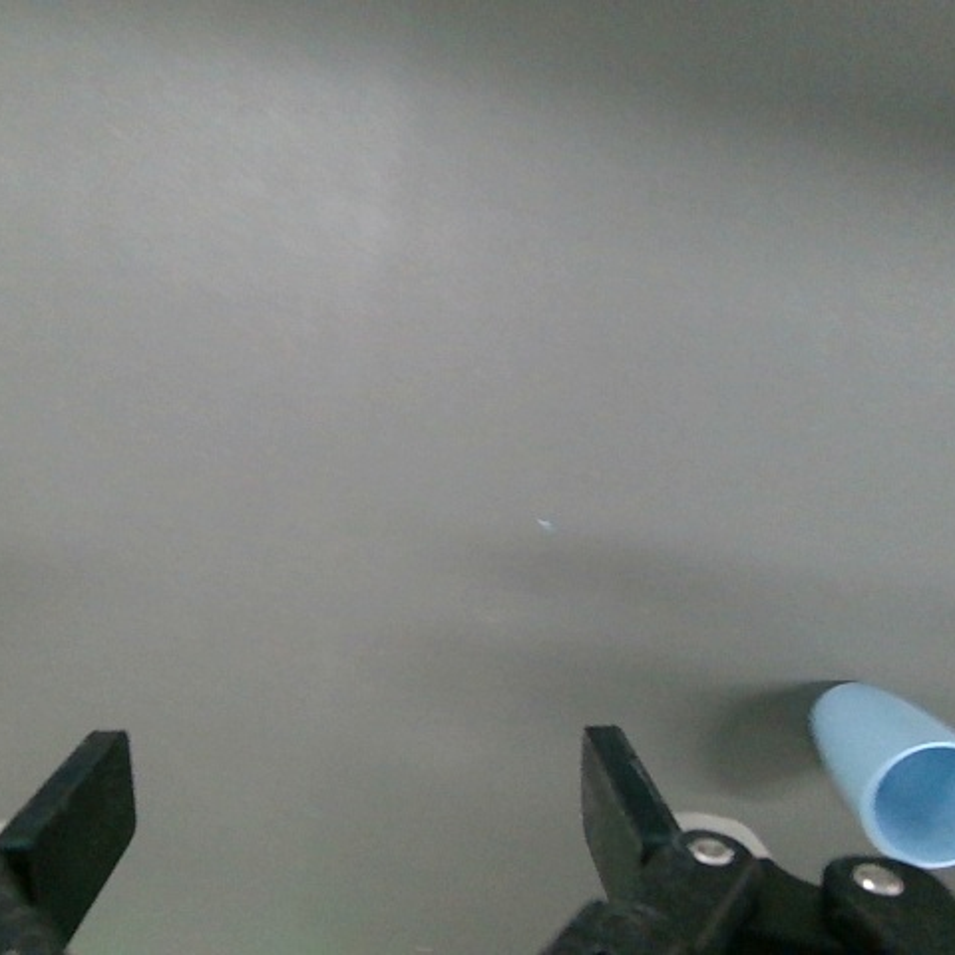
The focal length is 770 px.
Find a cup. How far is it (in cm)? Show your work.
Position in the image: (914, 774)
Opposite edges: (866, 833), (938, 721)
Span in the image = √((938 - 866)² + (833 - 721)²) = 133 px
Real span ≈ 8.0 cm
Depth = focal length × real span / span in the image = 770 × 8.0 / 133 = 46.3 cm
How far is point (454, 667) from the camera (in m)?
0.55
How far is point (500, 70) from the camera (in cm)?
47.7
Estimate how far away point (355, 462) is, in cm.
52.9
